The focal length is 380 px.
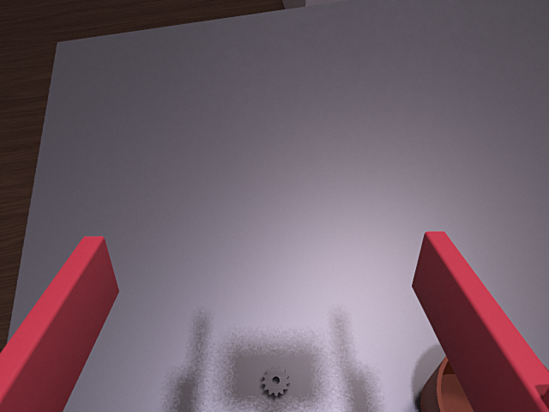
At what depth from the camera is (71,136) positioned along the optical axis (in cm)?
53.2

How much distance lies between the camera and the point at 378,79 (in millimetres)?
573

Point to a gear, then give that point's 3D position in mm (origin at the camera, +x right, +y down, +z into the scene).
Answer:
(271, 377), at (-3, 161, 354)

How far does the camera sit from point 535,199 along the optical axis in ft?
1.495

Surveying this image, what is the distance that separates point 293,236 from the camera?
0.440m

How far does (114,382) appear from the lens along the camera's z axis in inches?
14.34

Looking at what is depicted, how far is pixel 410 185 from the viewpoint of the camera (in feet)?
1.546

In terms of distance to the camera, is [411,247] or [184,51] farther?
[184,51]

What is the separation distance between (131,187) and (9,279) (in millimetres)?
903

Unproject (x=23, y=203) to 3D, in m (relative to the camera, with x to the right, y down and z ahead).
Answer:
(-0.834, -0.007, 1.248)

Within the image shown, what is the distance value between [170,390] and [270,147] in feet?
1.023

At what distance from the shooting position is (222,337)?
0.383 m

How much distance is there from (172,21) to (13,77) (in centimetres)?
72.1

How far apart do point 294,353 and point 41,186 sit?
38.2cm

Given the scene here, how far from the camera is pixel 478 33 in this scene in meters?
0.623

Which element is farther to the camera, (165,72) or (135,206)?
(165,72)

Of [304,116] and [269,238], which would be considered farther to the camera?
[304,116]

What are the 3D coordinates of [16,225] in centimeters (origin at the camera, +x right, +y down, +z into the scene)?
(-82.8, 6.2, 120.6)
